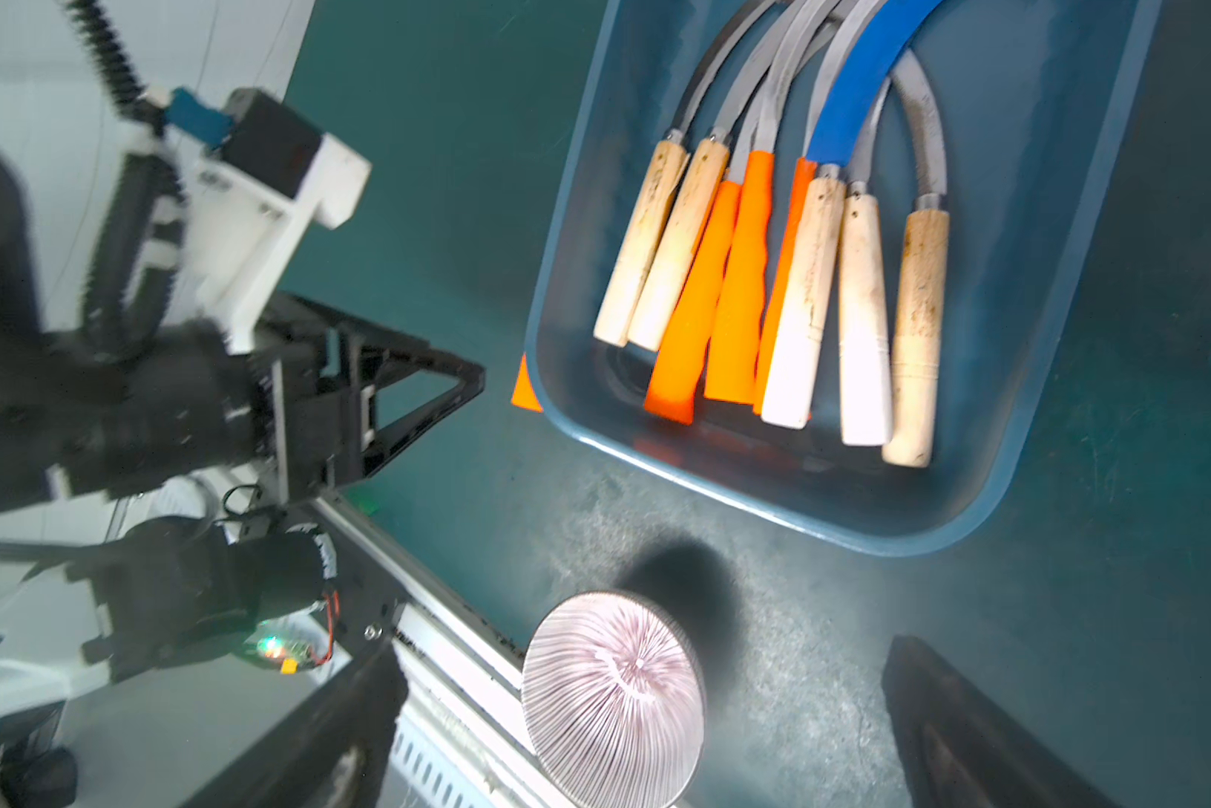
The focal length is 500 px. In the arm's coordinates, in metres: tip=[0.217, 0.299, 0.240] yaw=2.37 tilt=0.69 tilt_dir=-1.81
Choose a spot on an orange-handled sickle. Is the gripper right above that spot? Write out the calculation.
Orange-handled sickle: at (677, 368)
Going straight down, the gripper lands at: (774, 523)
Error right in the picture ≈ -0.054 m
Error up in the picture ≈ 0.088 m
Picture right, in the arm's axes = (cos(yaw), sin(yaw)) = (cos(2.37), sin(2.37)) = (-0.717, 0.697)
Picture up, in the arm's axes = (-sin(yaw), cos(yaw)) = (-0.697, -0.717)
Move = error right × picture right + error up × picture up = -0.054 × (-0.717, 0.697) + 0.088 × (-0.697, -0.717) = (-0.023, -0.101) m
New position = tip + move = (0.217, 0.299) + (-0.023, -0.101) = (0.194, 0.198) m
Length of the move = √((-0.023)² + (-0.101)²) = 0.104 m
Lined up (within 0.02 m)? 0.104 ≥ 0.02, so no
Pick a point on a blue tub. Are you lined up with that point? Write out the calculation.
Blue tub: at (1034, 47)
Going straight down, the gripper lands at: (774, 523)
Error right in the picture ≈ 0.143 m
Error up in the picture ≈ 0.245 m
Picture right, in the arm's axes = (cos(yaw), sin(yaw)) = (cos(2.37), sin(2.37)) = (-0.717, 0.697)
Picture up, in the arm's axes = (-sin(yaw), cos(yaw)) = (-0.697, -0.717)
Move = error right × picture right + error up × picture up = 0.143 × (-0.717, 0.697) + 0.245 × (-0.697, -0.717) = (-0.273, -0.076) m
New position = tip + move = (0.217, 0.299) + (-0.273, -0.076) = (-0.056, 0.223) m
Length of the move = √((-0.273)² + (-0.076)²) = 0.283 m
Lined up (within 0.02 m)? 0.283 ≥ 0.02, so no
